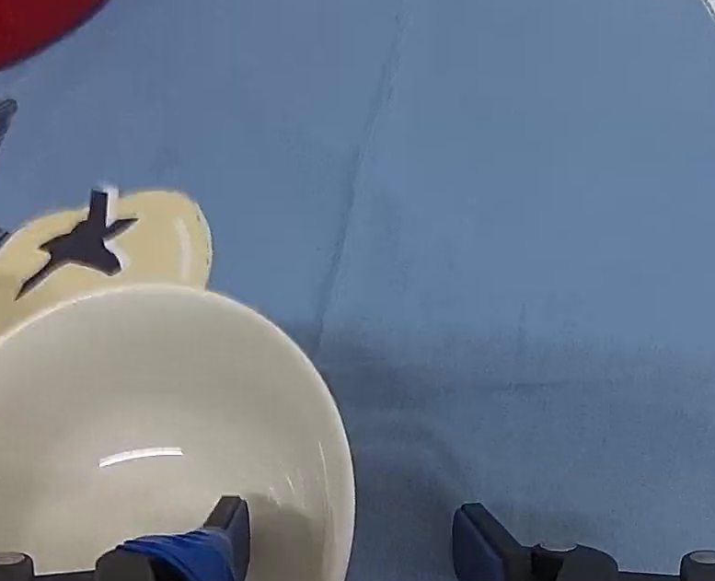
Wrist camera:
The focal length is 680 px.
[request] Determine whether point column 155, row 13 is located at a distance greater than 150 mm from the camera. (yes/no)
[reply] Yes.
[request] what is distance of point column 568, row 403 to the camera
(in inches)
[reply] 7.2
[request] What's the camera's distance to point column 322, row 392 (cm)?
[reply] 12.8
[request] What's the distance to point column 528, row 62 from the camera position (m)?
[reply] 0.285
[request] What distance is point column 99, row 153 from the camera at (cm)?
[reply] 28.5
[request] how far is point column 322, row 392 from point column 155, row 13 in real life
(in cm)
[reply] 31.8
